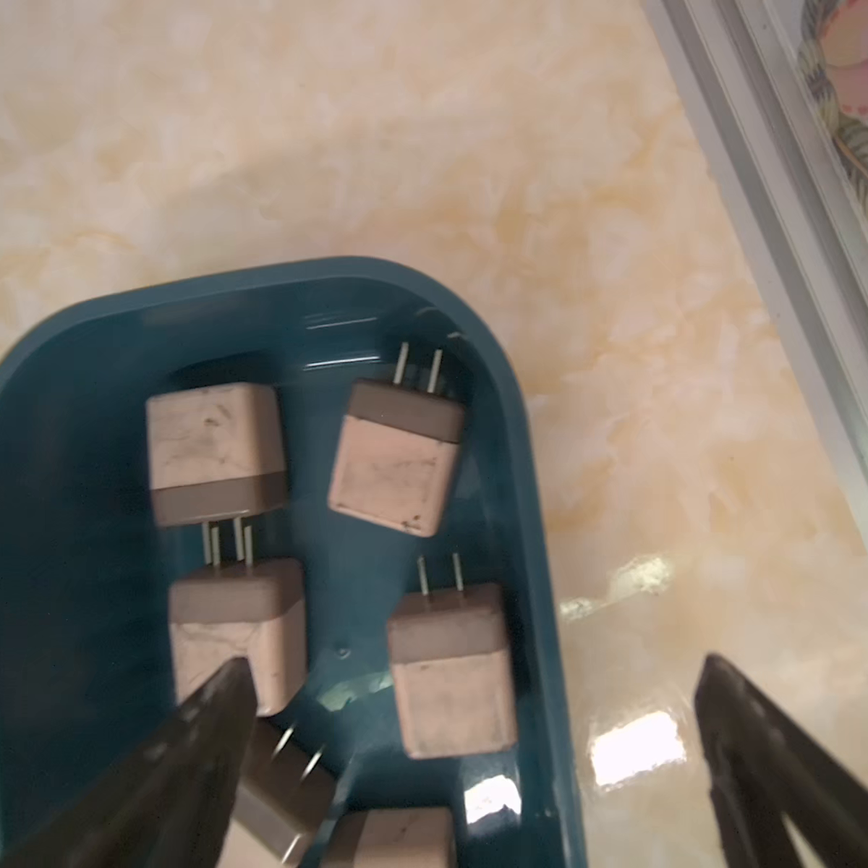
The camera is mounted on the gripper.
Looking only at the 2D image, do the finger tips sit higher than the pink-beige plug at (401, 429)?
no

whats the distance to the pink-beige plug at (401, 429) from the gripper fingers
about 9.5 cm

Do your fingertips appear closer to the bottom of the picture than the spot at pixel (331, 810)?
no

